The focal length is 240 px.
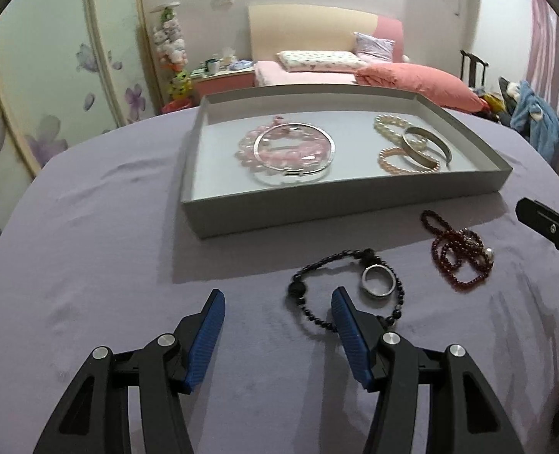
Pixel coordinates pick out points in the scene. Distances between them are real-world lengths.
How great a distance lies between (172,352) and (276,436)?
6.6cm

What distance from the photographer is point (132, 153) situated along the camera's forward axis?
0.24 metres

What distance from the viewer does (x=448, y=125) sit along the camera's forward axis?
0.25 m

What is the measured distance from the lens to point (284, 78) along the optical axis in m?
1.33

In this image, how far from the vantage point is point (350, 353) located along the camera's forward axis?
0.08 m

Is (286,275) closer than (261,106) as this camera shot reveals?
Yes

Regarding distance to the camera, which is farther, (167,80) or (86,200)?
(167,80)

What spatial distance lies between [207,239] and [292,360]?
0.09 m

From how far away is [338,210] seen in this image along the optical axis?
0.16 metres

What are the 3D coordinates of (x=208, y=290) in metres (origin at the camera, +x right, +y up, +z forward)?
(-0.041, -0.037, 0.130)

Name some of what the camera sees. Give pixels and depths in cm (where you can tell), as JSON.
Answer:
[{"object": "pink bead bracelet", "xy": [279, 153]}, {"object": "black bead bracelet", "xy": [317, 264]}, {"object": "purple cloth", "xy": [87, 253], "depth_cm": 14.7}, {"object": "silver ring", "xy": [379, 282]}, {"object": "dark red bead strand", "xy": [455, 253]}, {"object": "thin silver bangle", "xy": [257, 157]}]

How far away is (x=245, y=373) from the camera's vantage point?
100 millimetres

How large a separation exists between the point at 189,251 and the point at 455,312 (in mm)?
178

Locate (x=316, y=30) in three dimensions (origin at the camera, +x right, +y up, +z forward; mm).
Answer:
(318, 1690, 1501)

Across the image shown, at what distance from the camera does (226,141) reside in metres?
0.23

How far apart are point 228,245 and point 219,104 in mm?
208

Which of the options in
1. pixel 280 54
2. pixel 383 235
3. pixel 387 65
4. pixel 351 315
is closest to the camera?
pixel 351 315

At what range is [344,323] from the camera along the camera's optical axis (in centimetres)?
9.0
